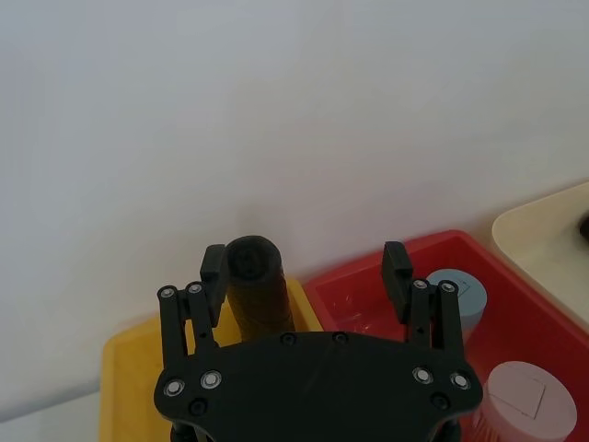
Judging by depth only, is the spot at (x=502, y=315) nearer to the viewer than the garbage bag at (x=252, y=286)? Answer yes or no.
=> No.
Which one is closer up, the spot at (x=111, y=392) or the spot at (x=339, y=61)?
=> spot at (x=339, y=61)
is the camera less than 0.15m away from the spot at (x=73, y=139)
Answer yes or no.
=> No.
